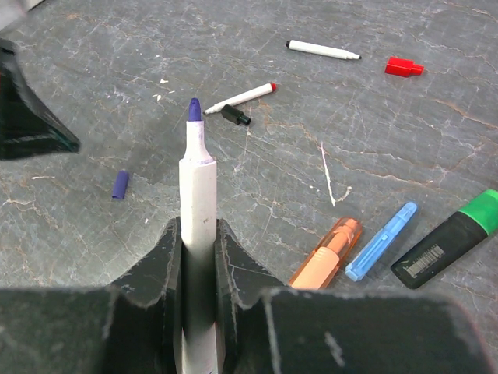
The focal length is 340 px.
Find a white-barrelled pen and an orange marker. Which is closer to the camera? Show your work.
White-barrelled pen: pixel (299, 46), depth: about 38.7 cm
Orange marker: pixel (312, 276), depth: about 28.2 cm
Comparison: 28.2 < 38.7
Closer: orange marker
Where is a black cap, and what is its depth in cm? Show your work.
Position in the image: (234, 116)
Opposite edges: (222, 109), (249, 123)
Size in pixels = sqrt((249 - 222)^2 + (123 - 109)^2) = 30 px
Physical size: about 3.4 cm
Depth = focal length * physical size / size in pixels = 340 * 3.4 / 30 = 38.5 cm
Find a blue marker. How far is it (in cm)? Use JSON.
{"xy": [358, 268], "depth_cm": 26.6}
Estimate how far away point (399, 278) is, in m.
0.273
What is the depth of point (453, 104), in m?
0.323
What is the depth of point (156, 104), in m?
0.412
